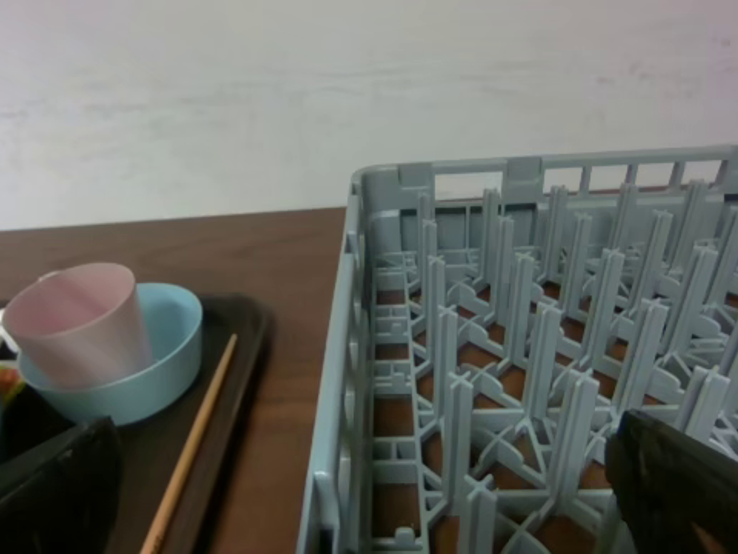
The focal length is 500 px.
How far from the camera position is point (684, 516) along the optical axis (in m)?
0.078

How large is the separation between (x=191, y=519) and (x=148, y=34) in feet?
1.584

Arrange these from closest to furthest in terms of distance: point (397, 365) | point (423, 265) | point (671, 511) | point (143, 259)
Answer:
point (671, 511) < point (397, 365) < point (423, 265) < point (143, 259)

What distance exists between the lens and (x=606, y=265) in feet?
1.020

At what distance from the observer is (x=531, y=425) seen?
28.9cm

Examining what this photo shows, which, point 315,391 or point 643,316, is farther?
point 315,391

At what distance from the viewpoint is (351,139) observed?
1.883ft

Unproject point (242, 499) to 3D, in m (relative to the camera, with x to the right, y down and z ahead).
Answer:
(-0.070, 0.122, 0.272)

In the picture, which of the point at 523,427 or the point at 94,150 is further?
the point at 94,150

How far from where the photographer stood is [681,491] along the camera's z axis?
0.077 meters

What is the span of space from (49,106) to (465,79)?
468mm

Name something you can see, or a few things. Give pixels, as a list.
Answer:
- small blue bowl (169, 347)

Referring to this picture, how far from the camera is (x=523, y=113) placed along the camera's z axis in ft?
1.835

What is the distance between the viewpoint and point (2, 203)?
2.005 feet

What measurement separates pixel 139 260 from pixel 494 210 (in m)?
0.371

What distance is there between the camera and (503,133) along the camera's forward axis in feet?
1.870

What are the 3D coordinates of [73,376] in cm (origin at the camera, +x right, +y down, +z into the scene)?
(-17.4, 5.8, 28.7)

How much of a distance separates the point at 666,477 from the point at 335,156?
1.769ft
